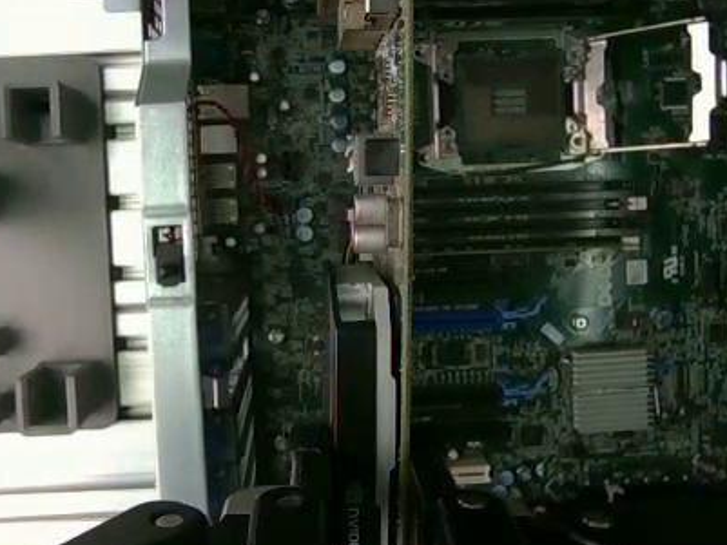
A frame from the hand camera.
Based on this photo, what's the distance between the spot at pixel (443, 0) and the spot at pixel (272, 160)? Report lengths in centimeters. Approximately 12.5 centimeters.
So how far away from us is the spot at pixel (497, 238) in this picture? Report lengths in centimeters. Approximately 38.9 centimeters.
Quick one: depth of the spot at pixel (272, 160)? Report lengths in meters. Approximately 0.376 meters.
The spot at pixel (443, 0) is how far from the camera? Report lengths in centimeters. Approximately 37.6 centimeters.
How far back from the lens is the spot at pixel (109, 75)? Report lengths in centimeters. Approximately 38.6 centimeters.
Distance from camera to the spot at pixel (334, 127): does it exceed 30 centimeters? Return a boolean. True
